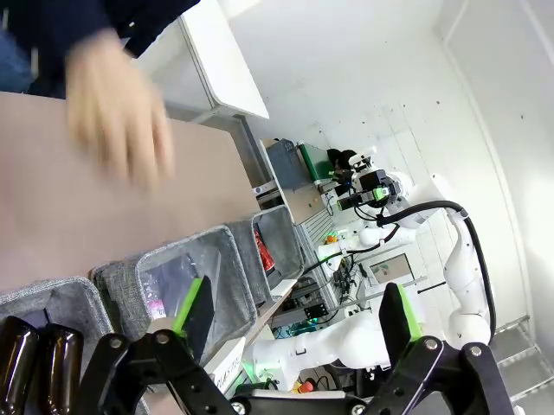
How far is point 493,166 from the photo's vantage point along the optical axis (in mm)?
2797

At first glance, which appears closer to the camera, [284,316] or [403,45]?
[284,316]

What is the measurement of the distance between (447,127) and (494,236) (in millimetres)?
1325

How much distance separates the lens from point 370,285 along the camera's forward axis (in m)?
2.66

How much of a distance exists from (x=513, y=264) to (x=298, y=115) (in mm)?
3088

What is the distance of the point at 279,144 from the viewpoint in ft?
5.99

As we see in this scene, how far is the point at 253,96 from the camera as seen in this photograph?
150.4 centimetres

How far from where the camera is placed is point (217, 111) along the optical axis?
1.34 metres

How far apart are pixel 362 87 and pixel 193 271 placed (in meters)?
3.12

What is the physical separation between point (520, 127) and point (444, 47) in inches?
49.80

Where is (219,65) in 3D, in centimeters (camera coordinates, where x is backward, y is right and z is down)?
(-125.3, -25.0, -64.0)

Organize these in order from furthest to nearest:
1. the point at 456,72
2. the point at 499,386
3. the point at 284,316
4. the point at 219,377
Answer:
the point at 456,72, the point at 284,316, the point at 219,377, the point at 499,386

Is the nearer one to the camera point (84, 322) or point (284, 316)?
point (84, 322)

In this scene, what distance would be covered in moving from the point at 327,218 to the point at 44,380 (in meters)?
2.48

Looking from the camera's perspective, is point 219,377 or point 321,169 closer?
point 219,377

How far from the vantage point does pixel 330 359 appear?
33.51 inches

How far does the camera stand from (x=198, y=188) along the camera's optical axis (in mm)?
777

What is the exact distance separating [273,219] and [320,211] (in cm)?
156.5

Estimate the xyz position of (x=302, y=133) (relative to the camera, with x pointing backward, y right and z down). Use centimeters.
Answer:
(-345.8, 29.0, -88.5)

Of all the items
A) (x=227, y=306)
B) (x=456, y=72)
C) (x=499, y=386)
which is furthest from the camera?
(x=456, y=72)

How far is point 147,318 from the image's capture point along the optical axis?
14.89 inches

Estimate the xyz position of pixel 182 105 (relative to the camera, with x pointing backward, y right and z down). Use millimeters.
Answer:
(-2557, -826, -928)

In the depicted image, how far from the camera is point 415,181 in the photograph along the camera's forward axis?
10.331 ft
